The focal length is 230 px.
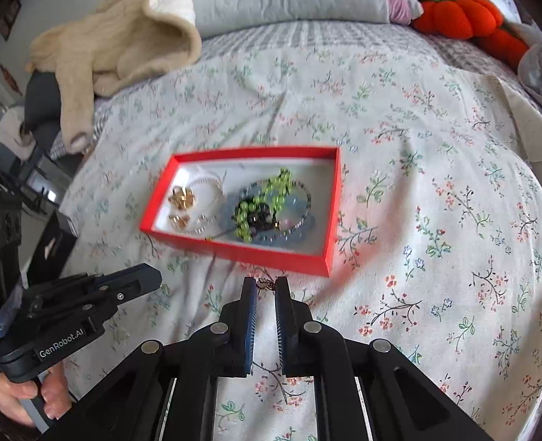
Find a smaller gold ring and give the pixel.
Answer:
(179, 219)

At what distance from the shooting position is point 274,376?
0.502ft

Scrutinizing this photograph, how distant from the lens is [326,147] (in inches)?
6.80

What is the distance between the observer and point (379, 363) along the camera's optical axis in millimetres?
54

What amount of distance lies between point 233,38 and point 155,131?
36.6cm

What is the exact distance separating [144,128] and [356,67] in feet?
1.475

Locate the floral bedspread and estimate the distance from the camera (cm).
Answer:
[437,184], 19.1 cm

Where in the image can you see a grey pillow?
(284,5)

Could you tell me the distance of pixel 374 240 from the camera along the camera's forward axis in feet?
0.615

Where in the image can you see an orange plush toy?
[463, 12]

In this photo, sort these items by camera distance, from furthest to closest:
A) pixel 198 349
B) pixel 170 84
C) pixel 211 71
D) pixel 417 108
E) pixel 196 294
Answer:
pixel 170 84 > pixel 211 71 > pixel 417 108 > pixel 196 294 > pixel 198 349

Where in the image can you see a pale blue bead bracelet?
[303, 231]

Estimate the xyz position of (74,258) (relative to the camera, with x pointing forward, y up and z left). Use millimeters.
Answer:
(287, -65, 354)

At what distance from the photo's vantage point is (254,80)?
0.353 meters

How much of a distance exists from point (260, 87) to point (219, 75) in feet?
0.351

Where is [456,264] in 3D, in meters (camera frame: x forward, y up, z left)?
(0.153, -0.039, -0.172)

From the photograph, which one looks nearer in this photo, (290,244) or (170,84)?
(290,244)

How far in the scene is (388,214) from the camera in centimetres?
19.4

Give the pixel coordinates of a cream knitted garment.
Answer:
(115, 48)

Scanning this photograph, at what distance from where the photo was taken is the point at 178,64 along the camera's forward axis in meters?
0.397

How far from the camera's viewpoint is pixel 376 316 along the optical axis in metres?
0.157

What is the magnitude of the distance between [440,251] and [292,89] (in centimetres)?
33.4

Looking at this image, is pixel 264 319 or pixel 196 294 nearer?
pixel 264 319
